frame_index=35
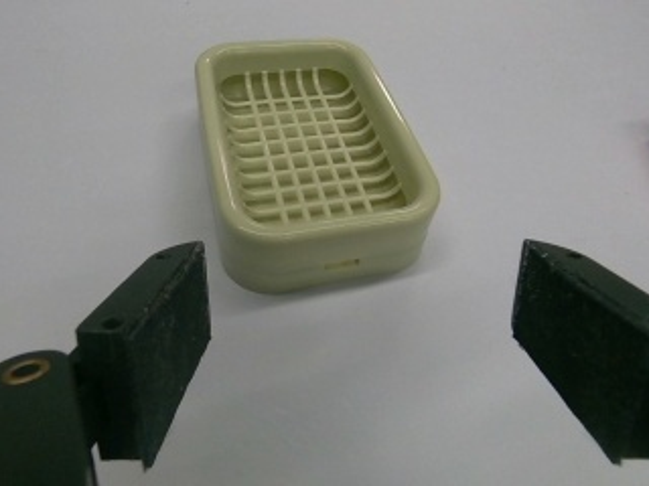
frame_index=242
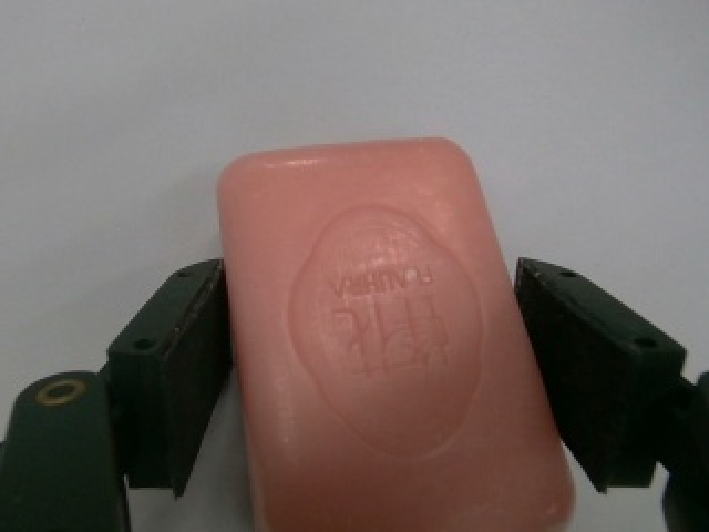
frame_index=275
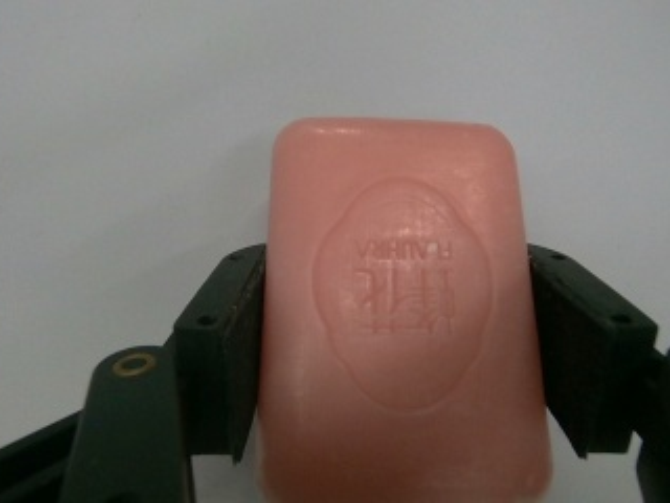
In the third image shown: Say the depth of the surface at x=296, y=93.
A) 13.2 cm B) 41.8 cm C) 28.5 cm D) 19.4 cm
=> A)
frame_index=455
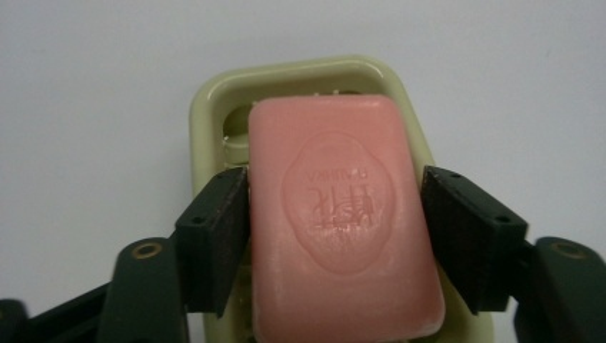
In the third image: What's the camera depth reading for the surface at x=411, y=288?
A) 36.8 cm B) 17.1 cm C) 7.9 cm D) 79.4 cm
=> C)
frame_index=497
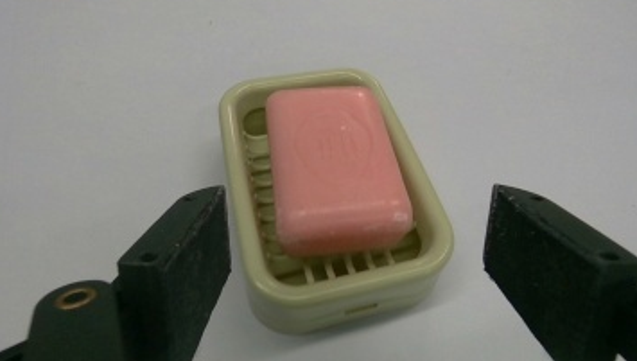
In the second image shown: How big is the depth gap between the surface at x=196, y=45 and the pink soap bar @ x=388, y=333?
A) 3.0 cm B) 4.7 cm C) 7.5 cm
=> B)
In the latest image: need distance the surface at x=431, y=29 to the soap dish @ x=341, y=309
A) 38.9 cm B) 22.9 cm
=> B)
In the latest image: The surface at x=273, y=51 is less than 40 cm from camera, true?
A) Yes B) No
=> A)
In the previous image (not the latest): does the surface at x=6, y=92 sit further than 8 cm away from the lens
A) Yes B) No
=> A)
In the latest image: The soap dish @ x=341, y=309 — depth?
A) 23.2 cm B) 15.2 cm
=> B)
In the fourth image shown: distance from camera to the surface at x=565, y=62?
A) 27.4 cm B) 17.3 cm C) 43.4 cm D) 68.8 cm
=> B)
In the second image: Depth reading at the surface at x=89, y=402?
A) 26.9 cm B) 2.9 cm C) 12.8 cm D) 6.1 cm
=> D)
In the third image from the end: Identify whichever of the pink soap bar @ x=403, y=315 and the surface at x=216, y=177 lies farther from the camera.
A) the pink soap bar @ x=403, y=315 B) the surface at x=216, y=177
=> B)
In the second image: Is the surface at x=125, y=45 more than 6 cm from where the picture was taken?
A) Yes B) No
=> A)
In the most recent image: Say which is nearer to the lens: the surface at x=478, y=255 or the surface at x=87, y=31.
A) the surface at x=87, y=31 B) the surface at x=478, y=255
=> B)
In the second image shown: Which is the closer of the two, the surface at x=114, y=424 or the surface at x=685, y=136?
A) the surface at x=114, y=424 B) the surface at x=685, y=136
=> A)
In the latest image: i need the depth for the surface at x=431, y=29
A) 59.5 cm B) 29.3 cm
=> B)
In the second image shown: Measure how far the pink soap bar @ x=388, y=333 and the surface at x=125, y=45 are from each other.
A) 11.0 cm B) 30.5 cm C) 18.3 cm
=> A)
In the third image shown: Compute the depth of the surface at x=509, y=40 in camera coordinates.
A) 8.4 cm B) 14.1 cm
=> B)
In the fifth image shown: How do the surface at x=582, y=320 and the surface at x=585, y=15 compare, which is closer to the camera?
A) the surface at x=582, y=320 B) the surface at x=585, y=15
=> A)
